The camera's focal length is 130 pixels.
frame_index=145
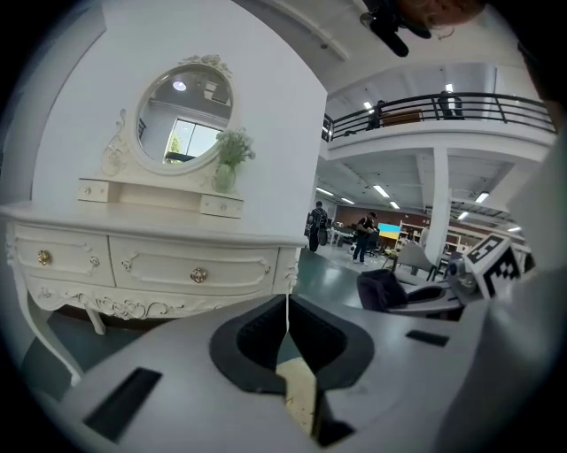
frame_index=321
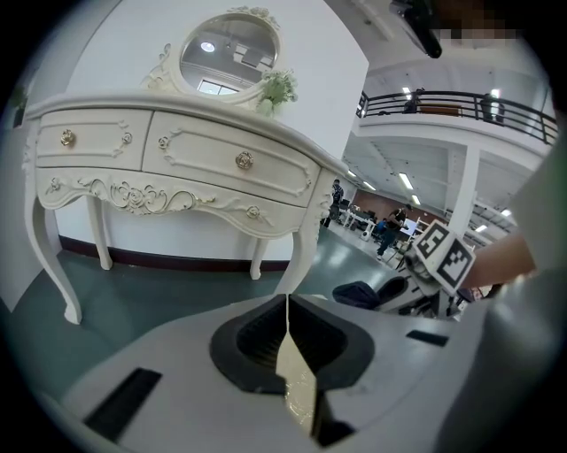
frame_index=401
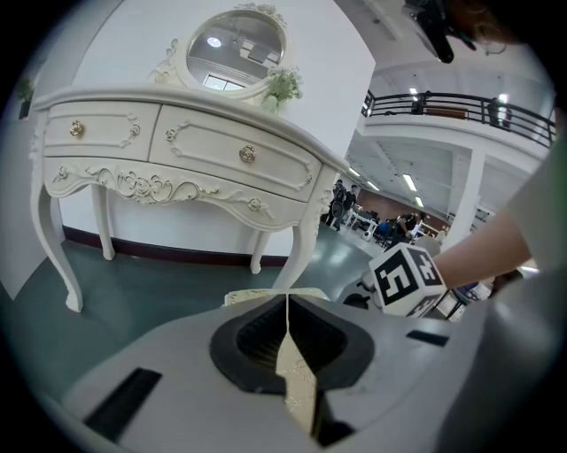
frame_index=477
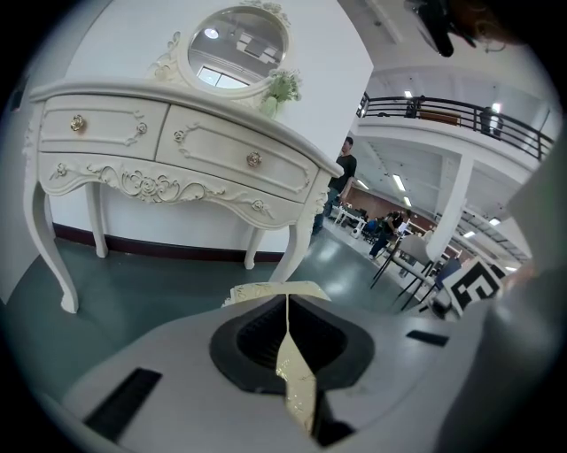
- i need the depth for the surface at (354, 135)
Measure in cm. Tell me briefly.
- It's roughly 282.2 cm from the lens.
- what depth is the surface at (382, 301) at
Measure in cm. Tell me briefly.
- Somewhere near 122.6 cm.
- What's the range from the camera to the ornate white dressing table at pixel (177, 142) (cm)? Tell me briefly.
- Approximately 19.9 cm.
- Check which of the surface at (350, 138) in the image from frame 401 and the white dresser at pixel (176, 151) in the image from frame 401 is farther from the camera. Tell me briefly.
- The surface at (350, 138) in the image from frame 401 is the more distant one.
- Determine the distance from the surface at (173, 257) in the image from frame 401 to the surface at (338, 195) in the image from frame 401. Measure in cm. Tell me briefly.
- Roughly 399.9 cm in a straight line.
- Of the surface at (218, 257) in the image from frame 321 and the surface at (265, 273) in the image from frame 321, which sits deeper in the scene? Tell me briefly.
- The surface at (265, 273) in the image from frame 321 is further away.
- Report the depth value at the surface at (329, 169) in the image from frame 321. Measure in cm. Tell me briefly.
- Close to 35.0 cm.
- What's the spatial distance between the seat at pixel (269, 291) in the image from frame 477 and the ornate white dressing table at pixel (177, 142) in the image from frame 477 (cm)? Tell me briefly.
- Close to 37.7 cm.
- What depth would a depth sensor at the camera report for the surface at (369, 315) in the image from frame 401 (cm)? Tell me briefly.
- That's 6.2 cm.
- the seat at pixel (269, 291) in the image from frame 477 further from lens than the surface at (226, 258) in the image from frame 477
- No.
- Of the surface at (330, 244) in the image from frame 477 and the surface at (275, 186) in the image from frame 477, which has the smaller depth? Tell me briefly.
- Should be the surface at (275, 186) in the image from frame 477.
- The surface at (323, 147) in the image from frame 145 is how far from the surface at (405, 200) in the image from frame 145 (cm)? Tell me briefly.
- roughly 470.9 cm
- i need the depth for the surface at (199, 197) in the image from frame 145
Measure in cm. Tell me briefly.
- It's about 47.8 cm away.
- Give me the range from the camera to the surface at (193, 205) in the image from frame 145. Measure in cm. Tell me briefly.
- The camera is 48.5 cm from the surface at (193, 205) in the image from frame 145.
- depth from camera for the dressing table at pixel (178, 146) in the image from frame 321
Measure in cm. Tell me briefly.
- Close to 19.0 cm.
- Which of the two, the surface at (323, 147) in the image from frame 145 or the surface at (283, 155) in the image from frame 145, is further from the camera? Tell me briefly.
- The surface at (323, 147) in the image from frame 145 is deeper.
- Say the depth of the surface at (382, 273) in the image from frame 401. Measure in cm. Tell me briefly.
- The surface at (382, 273) in the image from frame 401 sits about 14.4 cm away.
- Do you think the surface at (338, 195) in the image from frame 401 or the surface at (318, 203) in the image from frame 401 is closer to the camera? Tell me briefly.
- The surface at (318, 203) in the image from frame 401, I think.
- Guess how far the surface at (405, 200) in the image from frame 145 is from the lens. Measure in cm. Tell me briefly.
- It's about 463.8 cm away.
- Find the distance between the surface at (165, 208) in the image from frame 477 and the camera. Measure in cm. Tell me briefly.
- 57.4 cm from the camera.
